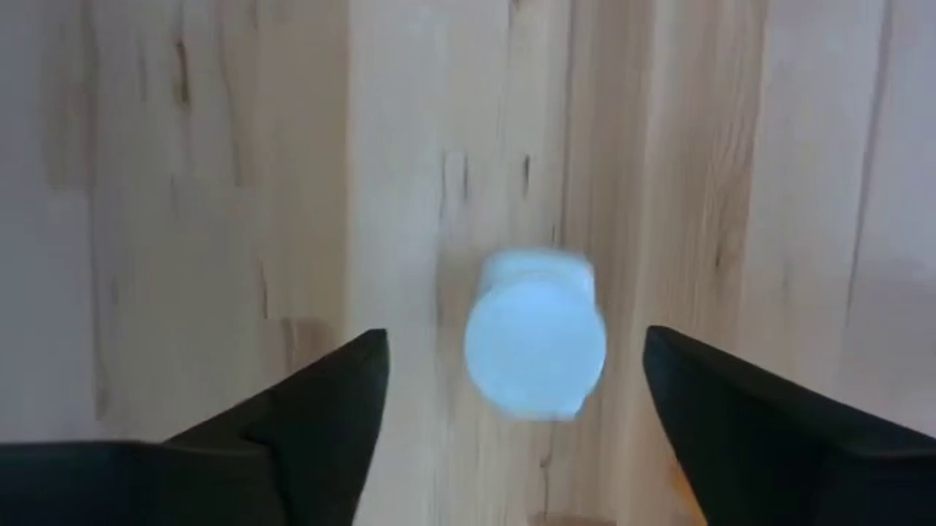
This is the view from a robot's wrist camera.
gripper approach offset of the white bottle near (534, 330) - 1.7 cm
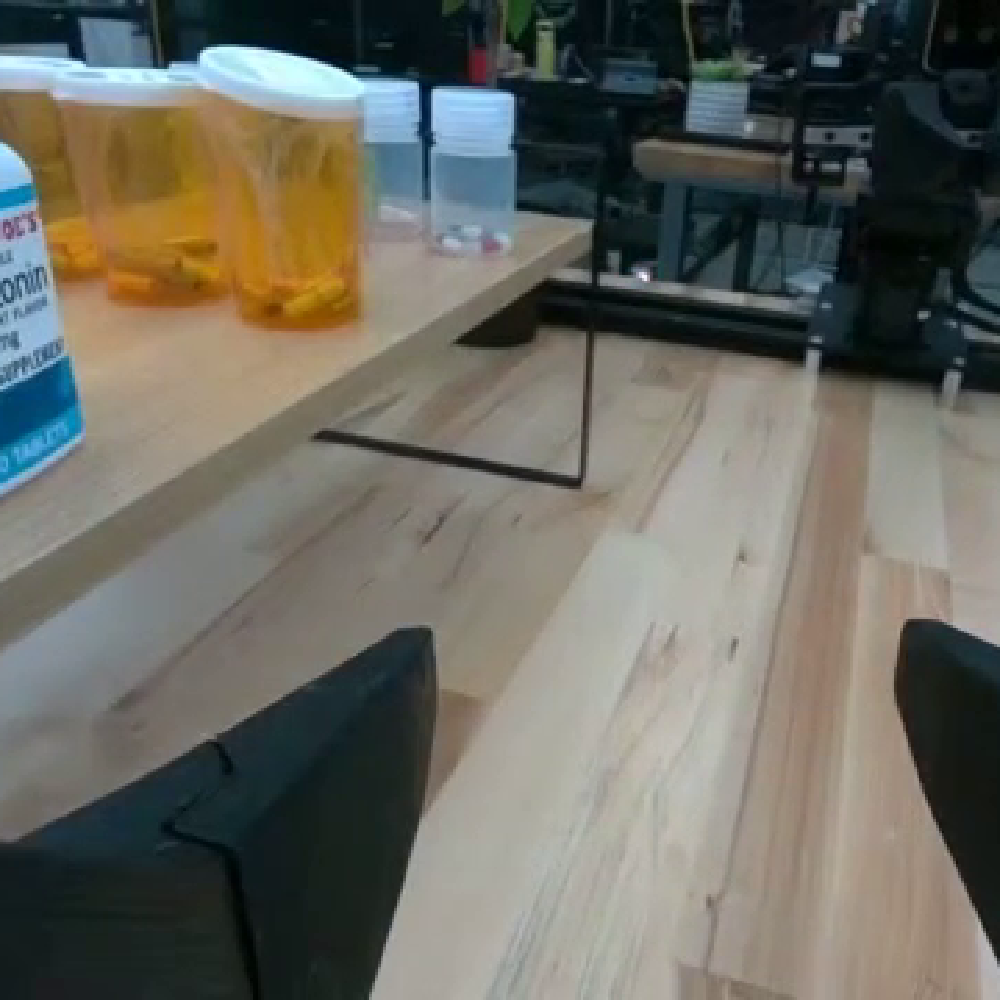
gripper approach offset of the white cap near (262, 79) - 17.0 cm
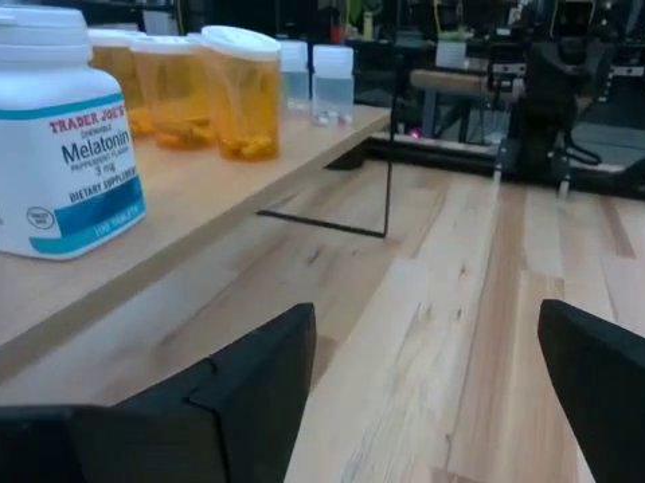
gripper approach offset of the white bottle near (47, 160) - 4.9 cm
